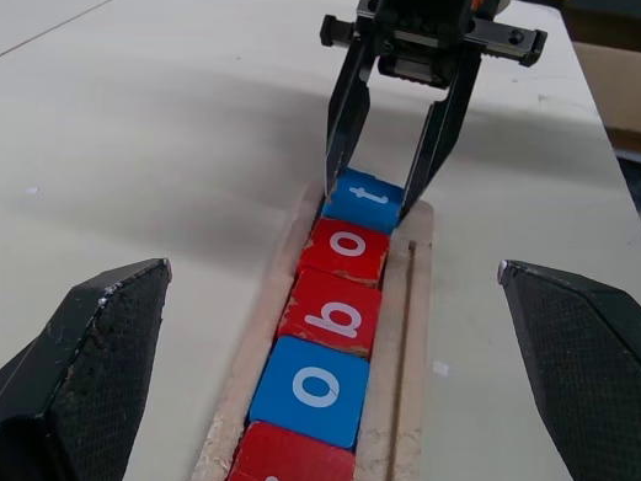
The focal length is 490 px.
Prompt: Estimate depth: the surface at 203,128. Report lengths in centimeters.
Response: 26.5 centimeters.

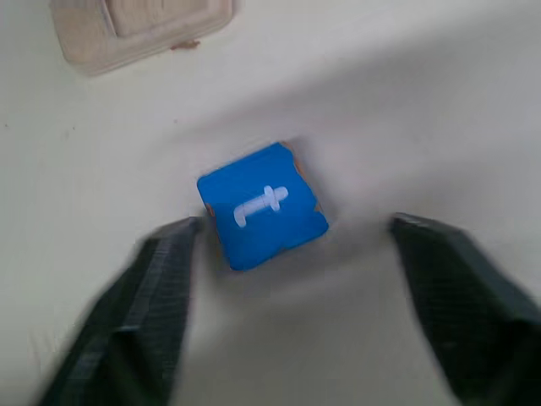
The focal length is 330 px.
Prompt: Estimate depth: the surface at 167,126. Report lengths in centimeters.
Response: 11.6 centimeters.

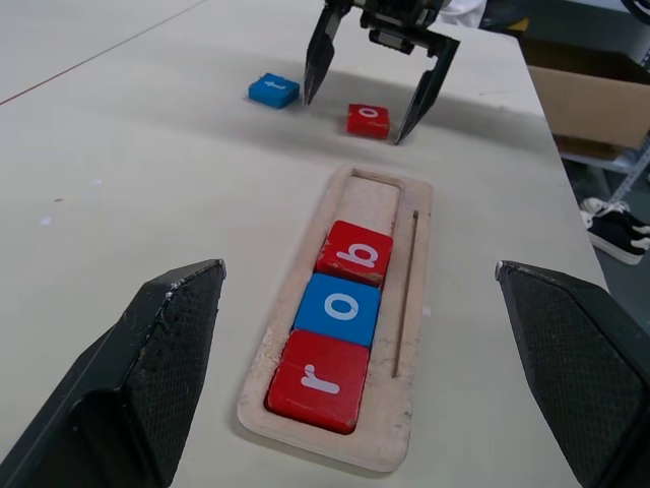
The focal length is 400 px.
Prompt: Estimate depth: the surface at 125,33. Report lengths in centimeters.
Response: 37.5 centimeters.

